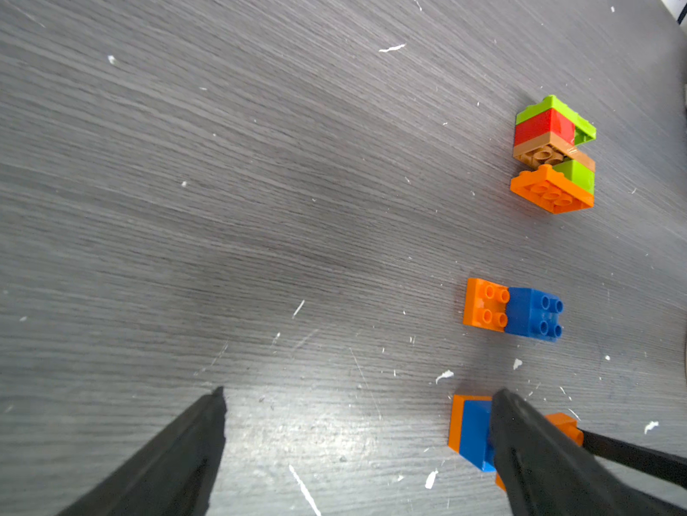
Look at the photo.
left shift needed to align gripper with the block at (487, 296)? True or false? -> False
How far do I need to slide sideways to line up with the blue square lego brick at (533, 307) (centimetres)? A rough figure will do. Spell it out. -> Twelve centimetres to the right
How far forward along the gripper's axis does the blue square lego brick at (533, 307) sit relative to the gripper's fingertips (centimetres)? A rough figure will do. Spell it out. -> Ten centimetres
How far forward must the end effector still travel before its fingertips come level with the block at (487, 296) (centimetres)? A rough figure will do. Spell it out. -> Ten centimetres
